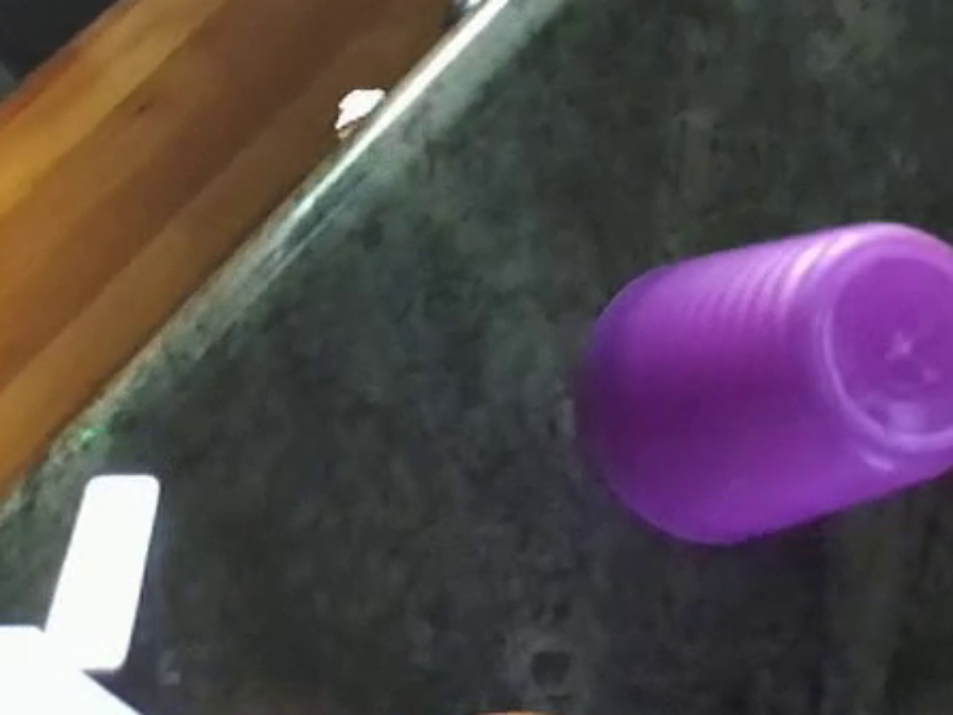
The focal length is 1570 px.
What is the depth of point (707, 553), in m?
0.413
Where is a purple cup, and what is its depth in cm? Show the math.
Position in the image: (795, 362)
Edges: (757, 245), (824, 515)
Size in the image = √((824 - 757)² + (515 - 245)²) = 278 px
Actual size ≈ 6.4 cm
Distance = focal length · actual size / size in the image = 1570 · 6.4 / 278 = 36.1 cm
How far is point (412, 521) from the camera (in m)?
0.393
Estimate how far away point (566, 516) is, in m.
0.404
